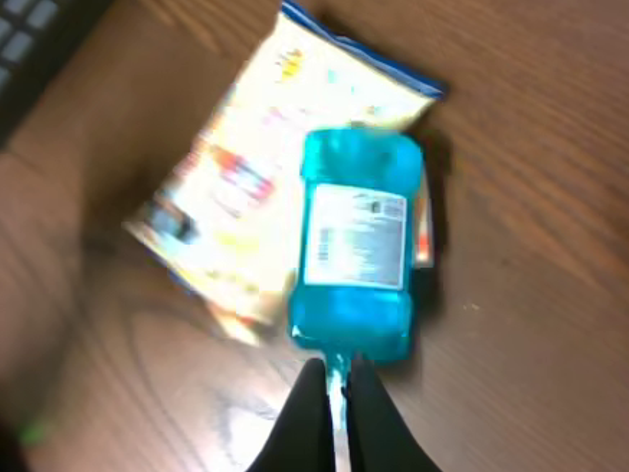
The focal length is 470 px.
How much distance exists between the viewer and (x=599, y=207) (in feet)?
0.96

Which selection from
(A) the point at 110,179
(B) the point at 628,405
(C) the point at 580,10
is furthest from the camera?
(A) the point at 110,179

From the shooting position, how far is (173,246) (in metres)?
0.34

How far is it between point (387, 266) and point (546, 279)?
0.11 meters

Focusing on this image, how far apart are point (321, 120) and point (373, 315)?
143mm

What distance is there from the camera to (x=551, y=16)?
1.056ft

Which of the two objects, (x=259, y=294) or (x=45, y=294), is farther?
(x=45, y=294)

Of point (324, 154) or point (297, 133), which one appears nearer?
point (324, 154)

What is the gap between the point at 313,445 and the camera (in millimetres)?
63

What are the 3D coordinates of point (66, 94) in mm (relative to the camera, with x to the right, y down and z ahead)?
(-236, -135, 444)

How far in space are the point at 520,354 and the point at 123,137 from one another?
362mm

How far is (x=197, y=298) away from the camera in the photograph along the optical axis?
366 mm

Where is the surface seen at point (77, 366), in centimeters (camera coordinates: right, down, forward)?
(-19.5, 10.7, 38.9)

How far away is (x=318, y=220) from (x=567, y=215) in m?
0.16

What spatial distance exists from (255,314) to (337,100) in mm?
161

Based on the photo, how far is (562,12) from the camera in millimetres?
320

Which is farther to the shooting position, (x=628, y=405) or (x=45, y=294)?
(x=45, y=294)

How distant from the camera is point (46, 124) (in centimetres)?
44.5

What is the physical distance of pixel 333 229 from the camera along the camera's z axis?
0.906 ft

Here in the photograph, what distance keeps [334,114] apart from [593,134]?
0.565ft

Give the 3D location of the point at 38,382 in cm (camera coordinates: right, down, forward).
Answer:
(-23.2, 12.3, 39.7)

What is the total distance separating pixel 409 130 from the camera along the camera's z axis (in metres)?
0.34

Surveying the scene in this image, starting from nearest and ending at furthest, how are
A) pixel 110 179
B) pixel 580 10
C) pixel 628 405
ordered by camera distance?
pixel 628 405 < pixel 580 10 < pixel 110 179
